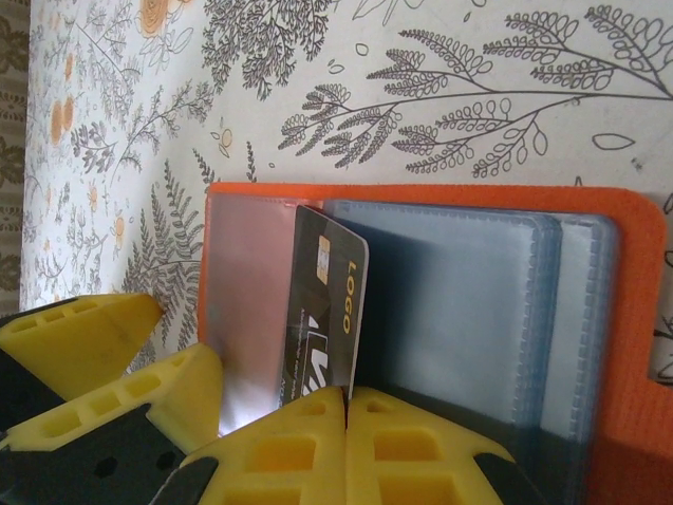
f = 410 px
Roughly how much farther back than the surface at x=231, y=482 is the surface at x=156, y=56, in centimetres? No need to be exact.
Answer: 16
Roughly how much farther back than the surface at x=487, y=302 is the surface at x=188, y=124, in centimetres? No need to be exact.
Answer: 11
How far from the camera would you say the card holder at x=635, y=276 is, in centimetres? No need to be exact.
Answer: 7
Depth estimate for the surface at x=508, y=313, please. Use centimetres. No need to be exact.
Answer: 7
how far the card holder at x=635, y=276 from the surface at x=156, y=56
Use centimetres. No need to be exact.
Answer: 23
